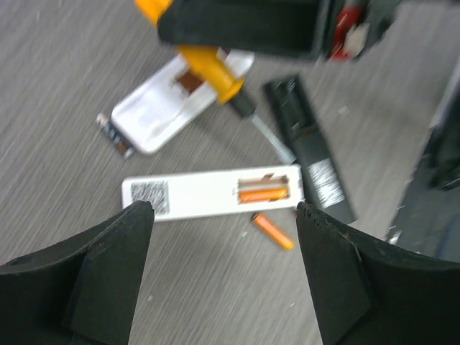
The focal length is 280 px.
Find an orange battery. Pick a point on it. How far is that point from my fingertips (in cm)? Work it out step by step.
Where the fingertips would meet: pixel (224, 208), depth ~ 14.9 cm
Orange battery: pixel (261, 221), depth ~ 24.8 cm
Forward = object depth - fingertip depth = 24.8 - 14.9 = 9.9 cm
Right of the fingertips ~ 3.0 cm
Down from the fingertips ~ 2.3 cm
Total distance = sqrt(forward**2 + right**2 + down**2) = sqrt(9.9**2 + 3.0**2 + 2.3**2) = 10.6 cm
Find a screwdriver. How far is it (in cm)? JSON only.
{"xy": [206, 65], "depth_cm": 15.1}
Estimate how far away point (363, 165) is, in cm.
28.0
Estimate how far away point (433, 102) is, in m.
0.30
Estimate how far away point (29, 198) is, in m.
0.22
